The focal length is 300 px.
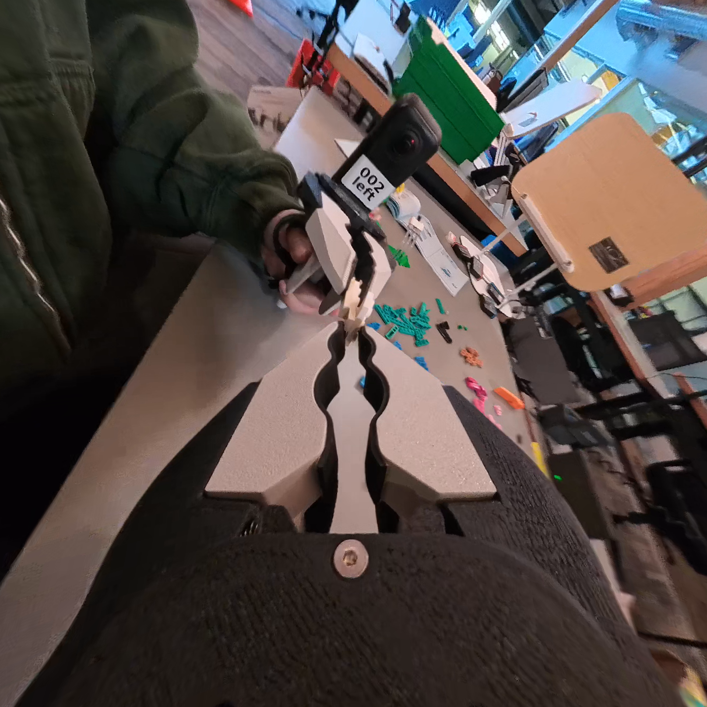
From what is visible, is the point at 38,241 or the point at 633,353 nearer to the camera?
the point at 38,241

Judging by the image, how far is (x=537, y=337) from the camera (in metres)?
0.737

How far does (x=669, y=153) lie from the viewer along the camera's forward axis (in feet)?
13.747

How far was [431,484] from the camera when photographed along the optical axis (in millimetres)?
66

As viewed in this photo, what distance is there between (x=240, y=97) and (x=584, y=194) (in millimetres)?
1986

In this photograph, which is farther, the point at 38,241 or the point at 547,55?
the point at 547,55

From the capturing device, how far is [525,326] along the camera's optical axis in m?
0.769

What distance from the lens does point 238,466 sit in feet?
0.230

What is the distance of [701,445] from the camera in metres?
1.269

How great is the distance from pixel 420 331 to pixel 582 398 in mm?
3092

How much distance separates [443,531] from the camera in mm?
58

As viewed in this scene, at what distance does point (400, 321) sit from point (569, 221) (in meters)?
0.515

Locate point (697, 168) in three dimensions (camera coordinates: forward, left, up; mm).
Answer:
(1496, -1734, 933)

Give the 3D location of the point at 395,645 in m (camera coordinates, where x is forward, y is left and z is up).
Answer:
(0.041, -0.006, -0.041)

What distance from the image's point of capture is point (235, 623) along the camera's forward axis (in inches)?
1.70

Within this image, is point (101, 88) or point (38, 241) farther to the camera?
point (101, 88)

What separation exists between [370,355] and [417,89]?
875 mm
